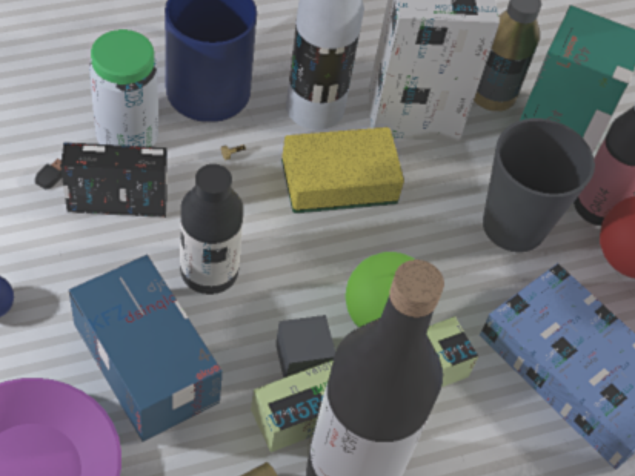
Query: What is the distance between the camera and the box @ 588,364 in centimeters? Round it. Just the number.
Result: 95
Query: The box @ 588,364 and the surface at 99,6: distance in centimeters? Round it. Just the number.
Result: 63
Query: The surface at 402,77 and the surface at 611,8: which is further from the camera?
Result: surface at 611,8
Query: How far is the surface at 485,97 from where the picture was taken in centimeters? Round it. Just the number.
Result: 114
